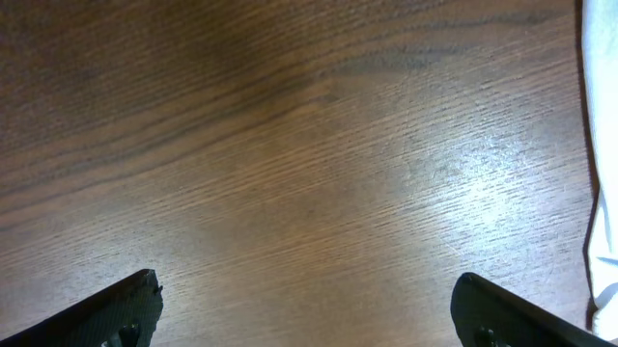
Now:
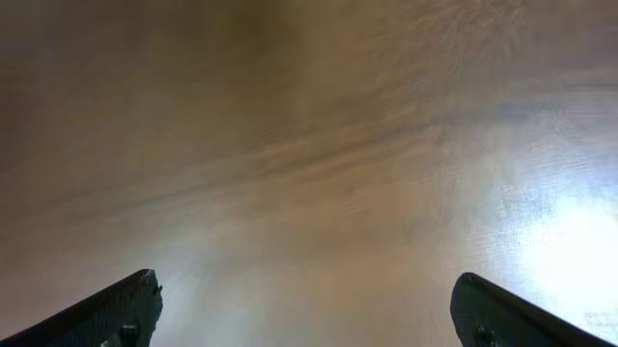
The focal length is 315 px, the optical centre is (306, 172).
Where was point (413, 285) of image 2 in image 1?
[319, 273]
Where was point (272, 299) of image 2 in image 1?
hidden
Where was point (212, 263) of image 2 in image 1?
[67, 283]
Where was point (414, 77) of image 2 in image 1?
[289, 13]
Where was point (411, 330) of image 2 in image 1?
[323, 318]
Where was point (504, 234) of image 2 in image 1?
[411, 205]
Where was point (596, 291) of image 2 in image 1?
[499, 250]
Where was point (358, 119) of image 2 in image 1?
[222, 76]
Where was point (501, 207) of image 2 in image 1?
[407, 175]
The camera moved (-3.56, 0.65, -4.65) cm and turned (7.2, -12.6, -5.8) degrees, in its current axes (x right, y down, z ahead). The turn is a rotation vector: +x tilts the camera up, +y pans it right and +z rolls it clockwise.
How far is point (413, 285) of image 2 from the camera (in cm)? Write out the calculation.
In image 1: (319, 273)
Lens distortion: small
Without the rotation = (319, 273) rotated by (-7.2, 12.6, 5.8) degrees = (379, 327)
Disparity in y = 327 − 285 = 42 px
Pixels from centre = 327 − 172 = 155 px
Depth = (focal length × move down − pixels from centre × move ahead) / disparity = (315 × 0.65 − 155 × (-4.65)) / 42 = (204.75 − (-720.75)) / 42 = 925.5 / 42 = 22.0 cm
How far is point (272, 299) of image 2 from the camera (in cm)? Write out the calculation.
In image 1: hidden, so can't triangulate
Depth ≈ 26.0 cm
